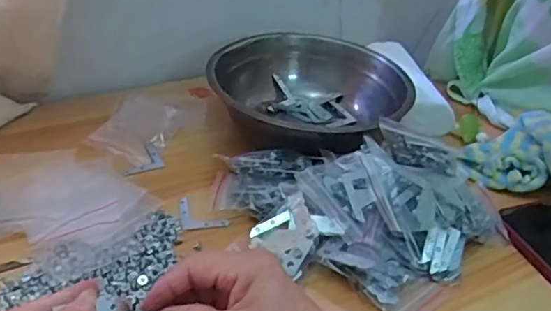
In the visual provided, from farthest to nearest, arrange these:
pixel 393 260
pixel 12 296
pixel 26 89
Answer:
pixel 26 89 → pixel 393 260 → pixel 12 296

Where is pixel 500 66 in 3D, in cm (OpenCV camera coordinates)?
(26.7, -10.6, 65.4)

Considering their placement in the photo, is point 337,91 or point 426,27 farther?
point 426,27

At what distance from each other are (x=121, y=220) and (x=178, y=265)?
0.15 m

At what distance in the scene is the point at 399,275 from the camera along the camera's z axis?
425 mm

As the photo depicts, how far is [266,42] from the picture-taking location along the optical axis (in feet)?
2.13

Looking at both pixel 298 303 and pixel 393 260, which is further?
pixel 393 260

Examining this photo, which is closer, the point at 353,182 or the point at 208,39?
the point at 353,182

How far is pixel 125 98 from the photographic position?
643 millimetres

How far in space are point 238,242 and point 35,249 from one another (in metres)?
0.16

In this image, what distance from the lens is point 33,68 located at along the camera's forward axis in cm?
58.0

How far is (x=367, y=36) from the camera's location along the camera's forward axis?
0.81 metres

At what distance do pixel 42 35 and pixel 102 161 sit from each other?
0.16 meters

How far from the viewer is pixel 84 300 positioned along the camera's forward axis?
12.20 inches

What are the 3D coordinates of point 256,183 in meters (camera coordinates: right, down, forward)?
(-0.017, 0.025, 0.494)

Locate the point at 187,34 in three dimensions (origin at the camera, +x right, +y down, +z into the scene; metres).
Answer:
(-0.110, -0.152, 0.691)

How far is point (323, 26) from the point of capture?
30.11 inches

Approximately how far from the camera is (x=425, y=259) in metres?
0.44

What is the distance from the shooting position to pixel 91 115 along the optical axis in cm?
60.3

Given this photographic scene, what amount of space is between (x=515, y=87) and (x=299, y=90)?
0.25 metres

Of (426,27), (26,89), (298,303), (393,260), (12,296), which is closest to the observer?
(298,303)

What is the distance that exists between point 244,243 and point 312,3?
16.03 inches

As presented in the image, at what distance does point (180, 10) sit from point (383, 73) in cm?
25.7
